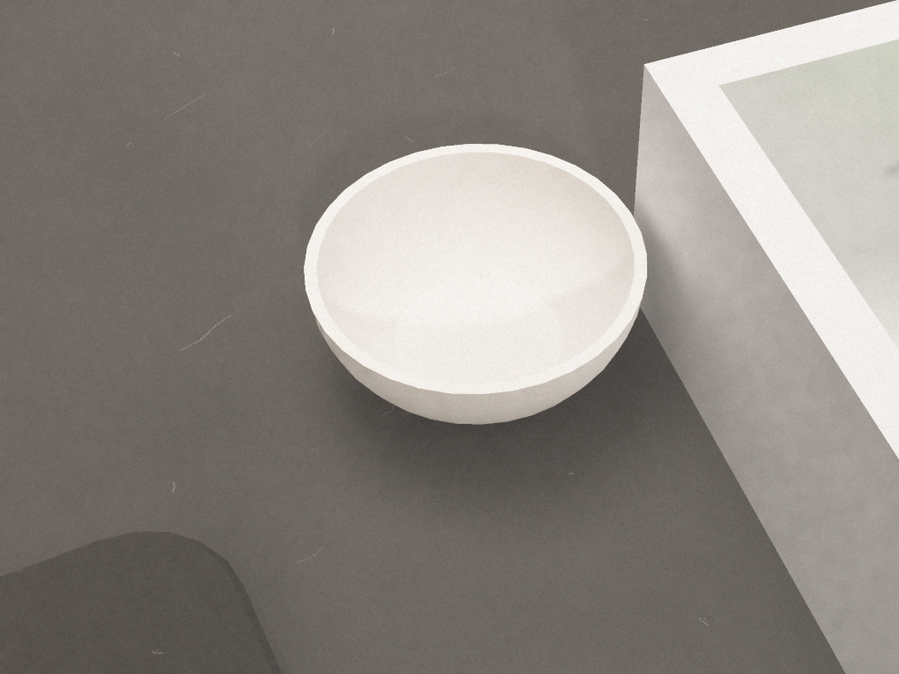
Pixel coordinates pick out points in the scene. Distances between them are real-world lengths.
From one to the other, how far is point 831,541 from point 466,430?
0.10 m

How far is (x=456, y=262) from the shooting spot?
1.454 feet

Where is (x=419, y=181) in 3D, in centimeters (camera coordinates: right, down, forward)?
(-0.8, -4.0, 43.5)

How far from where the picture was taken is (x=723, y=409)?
15.70 inches

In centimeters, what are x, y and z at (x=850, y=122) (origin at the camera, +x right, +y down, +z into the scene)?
(9.5, -5.1, 40.6)

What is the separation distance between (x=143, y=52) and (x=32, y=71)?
0.03 metres

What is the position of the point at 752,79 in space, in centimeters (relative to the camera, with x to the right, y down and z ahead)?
(6.8, -5.8, 38.4)

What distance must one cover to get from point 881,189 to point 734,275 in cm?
8.0

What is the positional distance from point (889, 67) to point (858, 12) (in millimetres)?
15

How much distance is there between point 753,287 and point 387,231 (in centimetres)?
11.2

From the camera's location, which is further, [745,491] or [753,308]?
[745,491]

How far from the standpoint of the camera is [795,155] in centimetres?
40.8

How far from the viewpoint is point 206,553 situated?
38.3 cm

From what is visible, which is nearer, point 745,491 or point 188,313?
point 745,491

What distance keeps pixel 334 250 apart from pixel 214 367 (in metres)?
0.04

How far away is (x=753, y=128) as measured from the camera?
1.301 ft

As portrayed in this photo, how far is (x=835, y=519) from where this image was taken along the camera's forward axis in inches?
13.81

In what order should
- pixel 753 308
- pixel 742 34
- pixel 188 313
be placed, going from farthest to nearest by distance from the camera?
pixel 742 34 > pixel 188 313 > pixel 753 308

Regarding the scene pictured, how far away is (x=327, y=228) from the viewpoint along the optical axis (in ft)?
1.37

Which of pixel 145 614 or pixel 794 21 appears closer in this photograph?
pixel 145 614

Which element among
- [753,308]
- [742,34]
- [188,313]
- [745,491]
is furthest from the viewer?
[742,34]

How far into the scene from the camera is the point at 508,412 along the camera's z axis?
39.0 cm

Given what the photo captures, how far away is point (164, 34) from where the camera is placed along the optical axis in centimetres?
51.8
